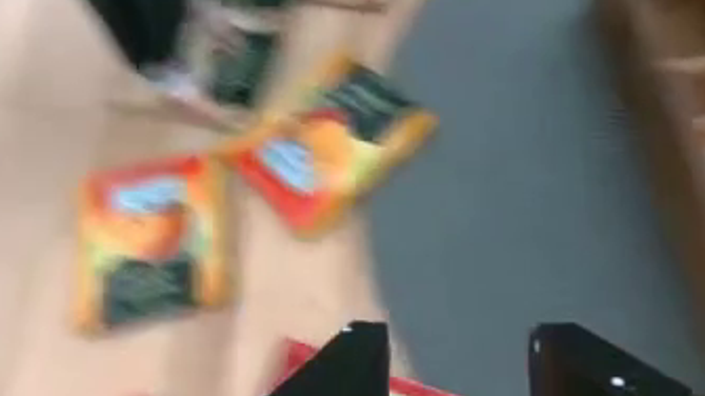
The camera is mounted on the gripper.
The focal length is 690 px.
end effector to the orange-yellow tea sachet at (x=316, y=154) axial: 7.7 inches
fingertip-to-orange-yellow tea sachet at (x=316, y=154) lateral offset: left by 1.7 inches
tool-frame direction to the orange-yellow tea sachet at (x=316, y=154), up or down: down
